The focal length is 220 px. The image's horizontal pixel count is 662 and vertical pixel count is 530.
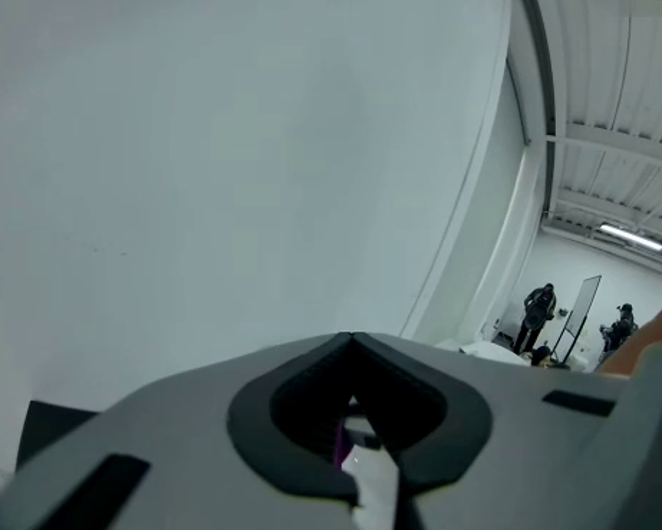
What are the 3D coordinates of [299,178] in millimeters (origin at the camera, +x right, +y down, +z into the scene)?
(-43, -113, 269)

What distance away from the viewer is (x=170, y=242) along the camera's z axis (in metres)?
0.214

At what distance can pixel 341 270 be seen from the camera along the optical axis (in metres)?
0.384

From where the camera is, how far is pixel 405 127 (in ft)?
1.083

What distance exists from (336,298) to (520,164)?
8.323ft

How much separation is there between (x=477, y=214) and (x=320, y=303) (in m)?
1.293

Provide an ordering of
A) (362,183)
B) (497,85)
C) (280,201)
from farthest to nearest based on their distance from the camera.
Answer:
(497,85)
(362,183)
(280,201)

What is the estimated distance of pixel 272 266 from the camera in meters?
0.303

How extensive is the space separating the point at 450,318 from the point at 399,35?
1.855m

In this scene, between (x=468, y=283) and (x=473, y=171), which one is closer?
(x=473, y=171)

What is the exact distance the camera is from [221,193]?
22.5cm

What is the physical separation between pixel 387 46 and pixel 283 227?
0.341 meters

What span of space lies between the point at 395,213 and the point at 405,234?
0.227ft

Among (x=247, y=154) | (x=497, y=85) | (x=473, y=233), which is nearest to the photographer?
(x=247, y=154)

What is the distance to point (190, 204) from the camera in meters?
0.211

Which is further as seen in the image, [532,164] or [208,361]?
[532,164]

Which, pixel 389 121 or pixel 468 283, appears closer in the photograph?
pixel 389 121

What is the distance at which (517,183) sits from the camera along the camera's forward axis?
64.92 inches

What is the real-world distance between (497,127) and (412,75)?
4.148ft

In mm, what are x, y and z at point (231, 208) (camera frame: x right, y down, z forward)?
(-118, -63, 239)

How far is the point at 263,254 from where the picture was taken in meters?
0.288

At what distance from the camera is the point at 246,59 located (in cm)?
16.7

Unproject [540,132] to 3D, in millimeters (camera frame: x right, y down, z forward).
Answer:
(2121, -1258, 1347)
